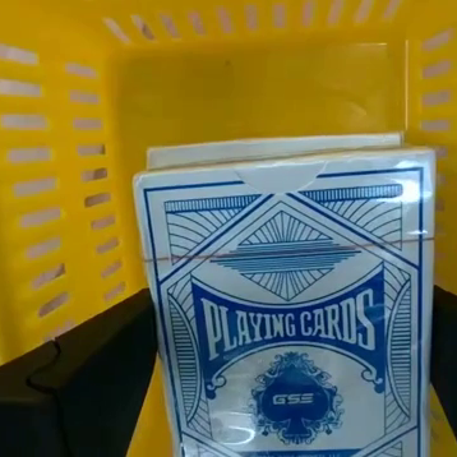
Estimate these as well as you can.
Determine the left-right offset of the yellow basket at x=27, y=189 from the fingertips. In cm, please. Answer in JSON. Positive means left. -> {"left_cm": 5.8}
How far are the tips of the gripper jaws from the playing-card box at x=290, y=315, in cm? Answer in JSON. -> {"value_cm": 1.9}
